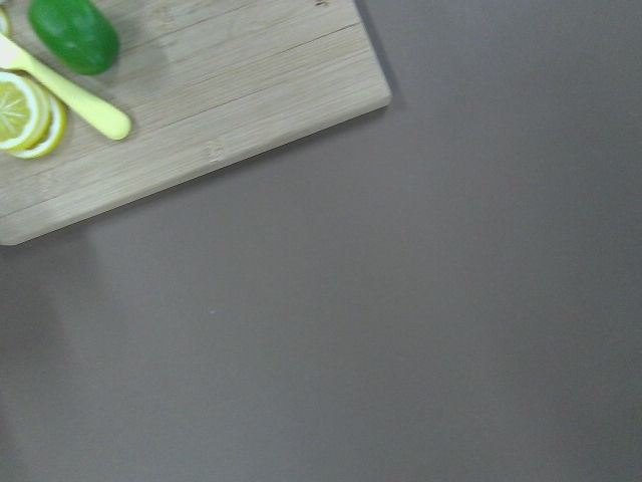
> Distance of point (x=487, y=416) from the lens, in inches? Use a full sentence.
The distance from the camera to point (x=487, y=416) is 14.3 in.
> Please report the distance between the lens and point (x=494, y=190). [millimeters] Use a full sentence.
Measured from the camera, point (x=494, y=190) is 368 mm away.
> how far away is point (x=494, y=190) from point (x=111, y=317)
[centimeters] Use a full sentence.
The distance from point (x=111, y=317) to point (x=494, y=190) is 32.1 cm.
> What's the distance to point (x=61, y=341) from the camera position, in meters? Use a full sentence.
From the viewpoint of this photo, point (x=61, y=341) is 0.375 m away.
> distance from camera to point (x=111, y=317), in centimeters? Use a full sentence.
Point (x=111, y=317) is at a depth of 37.4 cm.
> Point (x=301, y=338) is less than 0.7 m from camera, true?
yep
